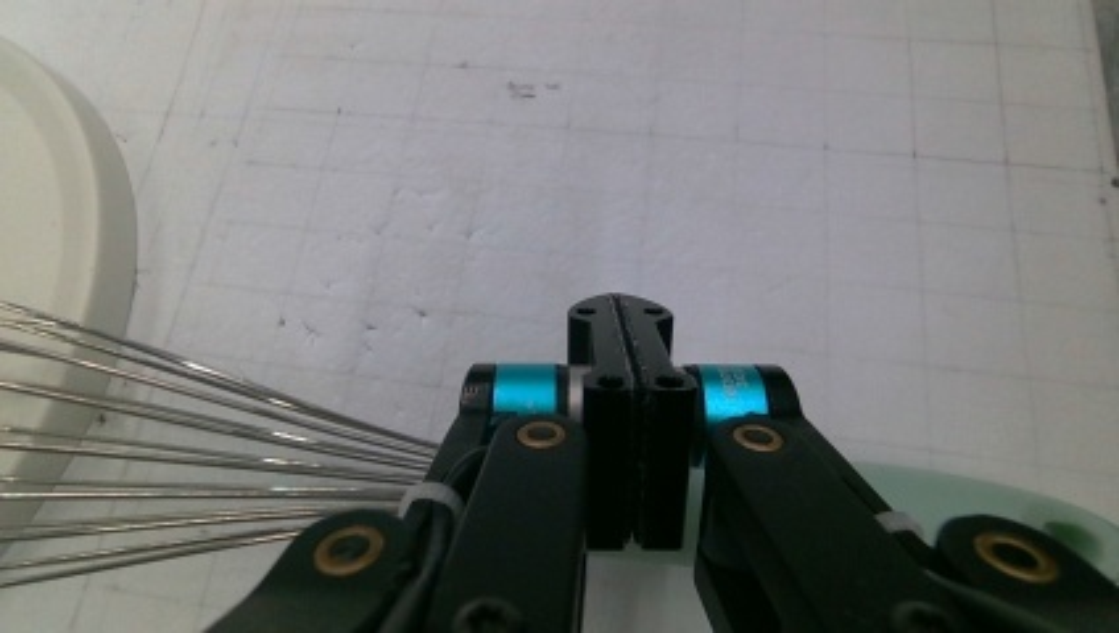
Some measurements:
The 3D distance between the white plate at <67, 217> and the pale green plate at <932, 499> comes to 234 mm.
